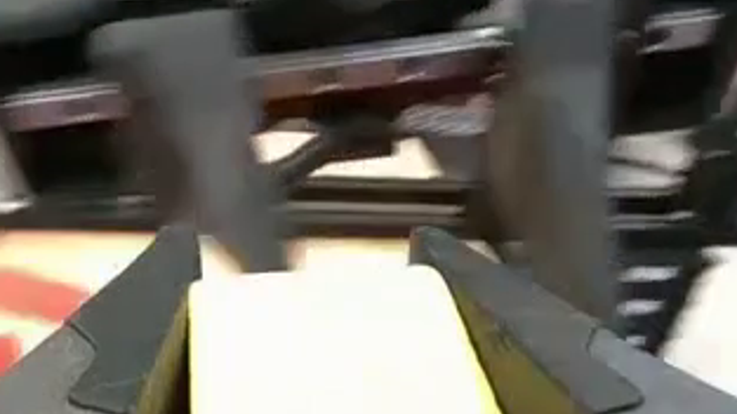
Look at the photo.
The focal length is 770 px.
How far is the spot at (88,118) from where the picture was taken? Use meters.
0.181 m
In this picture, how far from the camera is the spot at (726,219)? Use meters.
0.785 m
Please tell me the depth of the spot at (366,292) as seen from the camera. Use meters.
0.083 m
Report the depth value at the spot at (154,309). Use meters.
0.077 m
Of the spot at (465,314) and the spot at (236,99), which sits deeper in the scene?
the spot at (236,99)
